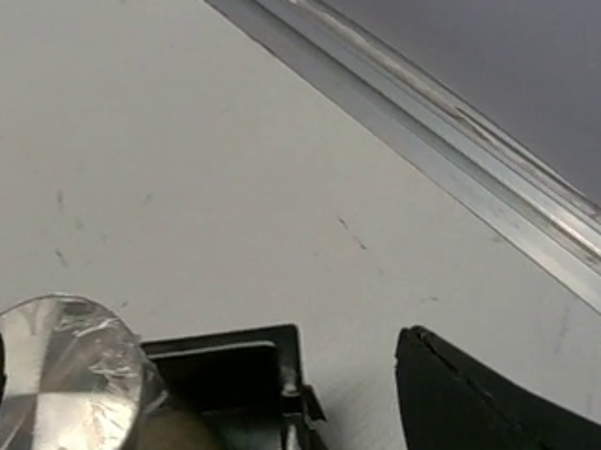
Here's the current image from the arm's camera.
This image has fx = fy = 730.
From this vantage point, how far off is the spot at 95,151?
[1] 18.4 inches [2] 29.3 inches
[1] 18.4 inches

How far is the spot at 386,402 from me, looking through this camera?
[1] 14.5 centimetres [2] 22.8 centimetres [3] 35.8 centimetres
[3] 35.8 centimetres

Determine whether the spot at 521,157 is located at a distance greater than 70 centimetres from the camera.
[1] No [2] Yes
[1] No

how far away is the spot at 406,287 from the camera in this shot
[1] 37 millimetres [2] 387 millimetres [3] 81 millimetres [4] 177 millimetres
[2] 387 millimetres

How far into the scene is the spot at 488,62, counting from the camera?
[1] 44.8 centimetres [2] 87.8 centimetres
[1] 44.8 centimetres

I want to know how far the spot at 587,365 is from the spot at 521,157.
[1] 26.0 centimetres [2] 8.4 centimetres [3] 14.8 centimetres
[3] 14.8 centimetres

